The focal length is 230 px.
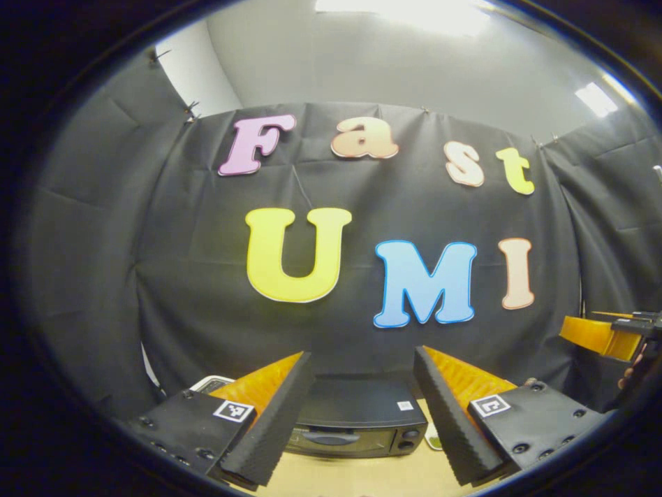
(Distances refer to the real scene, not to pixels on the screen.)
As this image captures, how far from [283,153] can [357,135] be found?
24.5cm

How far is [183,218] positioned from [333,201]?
50.6 cm

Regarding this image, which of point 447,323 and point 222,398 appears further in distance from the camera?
point 447,323

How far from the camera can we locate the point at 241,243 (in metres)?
0.61

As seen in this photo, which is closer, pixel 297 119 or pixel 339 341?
pixel 339 341

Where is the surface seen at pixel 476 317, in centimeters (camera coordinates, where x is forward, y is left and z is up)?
(47.4, -38.2, -21.0)

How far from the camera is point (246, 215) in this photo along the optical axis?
614mm

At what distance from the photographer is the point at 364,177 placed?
0.59 meters

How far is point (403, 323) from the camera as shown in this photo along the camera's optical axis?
1.678 feet

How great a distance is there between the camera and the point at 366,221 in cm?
57.1

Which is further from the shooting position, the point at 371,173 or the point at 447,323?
the point at 371,173

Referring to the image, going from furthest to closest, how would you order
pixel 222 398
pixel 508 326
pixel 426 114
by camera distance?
pixel 426 114, pixel 508 326, pixel 222 398

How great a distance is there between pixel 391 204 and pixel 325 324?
39.7 centimetres

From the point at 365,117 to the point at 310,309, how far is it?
712mm

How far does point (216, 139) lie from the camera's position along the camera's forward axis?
0.69 metres

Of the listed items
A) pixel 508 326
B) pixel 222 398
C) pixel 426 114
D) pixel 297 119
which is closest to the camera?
pixel 222 398

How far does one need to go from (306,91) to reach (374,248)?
82.1 cm

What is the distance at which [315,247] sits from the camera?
0.59m

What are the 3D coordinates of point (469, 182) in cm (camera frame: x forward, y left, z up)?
(51.1, -38.0, 21.3)

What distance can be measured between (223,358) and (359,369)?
16.31 inches

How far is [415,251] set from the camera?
1.709 ft

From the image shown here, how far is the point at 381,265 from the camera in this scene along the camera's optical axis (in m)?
0.54

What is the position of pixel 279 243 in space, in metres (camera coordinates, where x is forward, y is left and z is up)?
(0.576, 0.135, 0.015)
